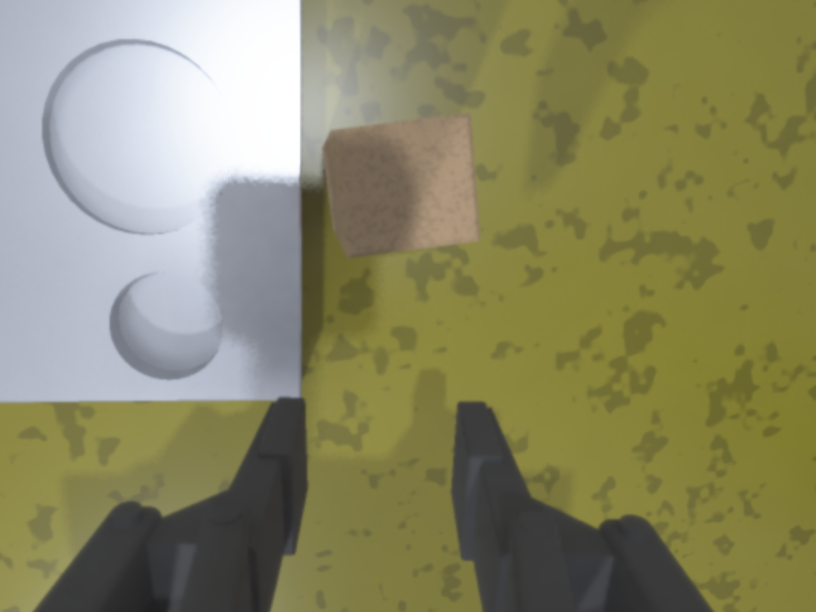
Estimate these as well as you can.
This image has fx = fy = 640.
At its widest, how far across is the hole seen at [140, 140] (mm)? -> 45
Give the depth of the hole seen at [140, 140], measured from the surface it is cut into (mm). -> 5
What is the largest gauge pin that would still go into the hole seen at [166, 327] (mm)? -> 29
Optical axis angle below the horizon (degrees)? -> 76
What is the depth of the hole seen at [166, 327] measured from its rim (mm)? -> 9
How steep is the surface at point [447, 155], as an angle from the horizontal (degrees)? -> 0
